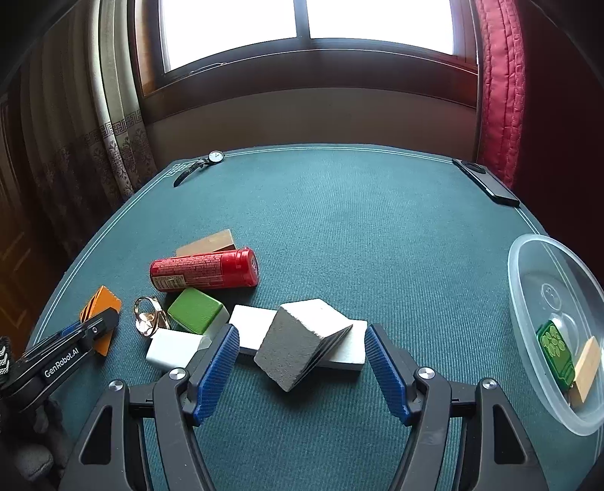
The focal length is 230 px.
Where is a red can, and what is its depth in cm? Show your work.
Pixel: (206, 270)
Endpoints: (203, 253), (205, 289)
Apparent size = sqrt((205 - 203)^2 + (289 - 253)^2) = 36 px
Actual size ≈ 2.7 cm
Distance from the camera = focal length * actual size / apparent size = 230 * 2.7 / 36 = 17.2 cm
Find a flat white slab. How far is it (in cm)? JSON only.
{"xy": [249, 327], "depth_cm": 14.3}
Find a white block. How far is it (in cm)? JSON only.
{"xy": [176, 348], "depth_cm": 12.6}
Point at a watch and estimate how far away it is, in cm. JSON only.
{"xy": [204, 162], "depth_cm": 38.8}
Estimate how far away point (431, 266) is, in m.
0.187
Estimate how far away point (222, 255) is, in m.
0.164
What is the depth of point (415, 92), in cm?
42.3
